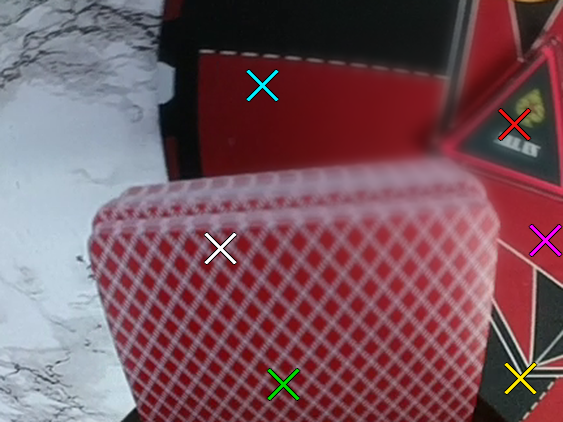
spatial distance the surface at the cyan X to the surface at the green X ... 10.8 centimetres
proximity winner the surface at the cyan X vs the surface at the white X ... the surface at the white X
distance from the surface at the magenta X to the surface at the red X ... 5.6 centimetres
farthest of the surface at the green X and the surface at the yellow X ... the surface at the yellow X
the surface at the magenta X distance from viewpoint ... 16.5 centimetres
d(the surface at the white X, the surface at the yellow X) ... 19.9 centimetres
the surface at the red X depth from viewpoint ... 14.5 centimetres
